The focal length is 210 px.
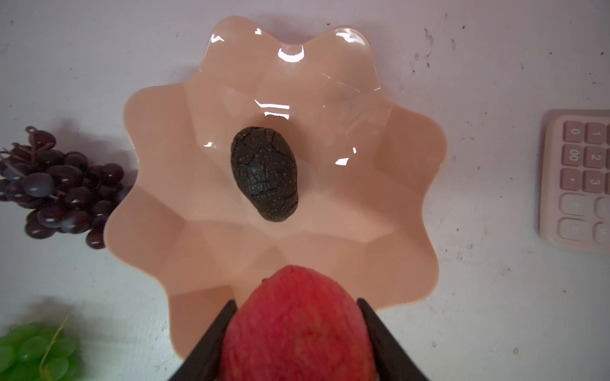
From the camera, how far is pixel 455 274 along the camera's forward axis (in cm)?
22.2

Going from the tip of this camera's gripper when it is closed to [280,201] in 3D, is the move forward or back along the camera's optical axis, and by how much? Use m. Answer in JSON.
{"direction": "forward", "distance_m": 0.094}

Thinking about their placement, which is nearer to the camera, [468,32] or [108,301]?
[108,301]

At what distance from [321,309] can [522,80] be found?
337 millimetres

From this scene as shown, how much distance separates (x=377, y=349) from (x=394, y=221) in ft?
0.482

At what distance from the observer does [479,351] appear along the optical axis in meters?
0.216

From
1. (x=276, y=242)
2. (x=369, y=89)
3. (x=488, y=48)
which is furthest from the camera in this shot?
(x=488, y=48)

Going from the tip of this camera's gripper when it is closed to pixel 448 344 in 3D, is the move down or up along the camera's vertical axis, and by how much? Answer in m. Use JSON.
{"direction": "down", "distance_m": 0.096}

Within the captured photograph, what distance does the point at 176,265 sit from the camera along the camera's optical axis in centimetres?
17.9

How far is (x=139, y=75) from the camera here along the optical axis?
0.241 metres

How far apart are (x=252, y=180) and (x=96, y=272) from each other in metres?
0.196

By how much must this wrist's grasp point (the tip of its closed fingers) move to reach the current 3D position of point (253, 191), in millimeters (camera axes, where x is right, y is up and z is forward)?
(-39, 49, 94)

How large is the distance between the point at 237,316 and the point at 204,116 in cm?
18.8

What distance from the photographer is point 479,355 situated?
21.6cm

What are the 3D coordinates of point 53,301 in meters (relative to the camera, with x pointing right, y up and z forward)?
(-0.253, -0.108, 0.222)

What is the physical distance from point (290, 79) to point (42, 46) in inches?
11.55

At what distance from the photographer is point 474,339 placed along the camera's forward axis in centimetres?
21.7

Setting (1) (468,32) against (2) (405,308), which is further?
(1) (468,32)

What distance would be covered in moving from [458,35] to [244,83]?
0.823 feet

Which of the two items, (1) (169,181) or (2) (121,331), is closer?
(1) (169,181)

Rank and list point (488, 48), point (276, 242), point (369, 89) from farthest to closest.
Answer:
point (488, 48)
point (276, 242)
point (369, 89)

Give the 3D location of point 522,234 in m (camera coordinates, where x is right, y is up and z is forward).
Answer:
(0.238, -0.044, 0.224)

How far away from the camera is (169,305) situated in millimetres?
163

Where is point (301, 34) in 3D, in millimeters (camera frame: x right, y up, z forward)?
(5, 167, 246)

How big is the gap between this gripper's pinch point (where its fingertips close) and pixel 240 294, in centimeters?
11.3

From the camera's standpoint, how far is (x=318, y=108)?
0.717 ft

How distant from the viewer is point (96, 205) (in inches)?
7.35
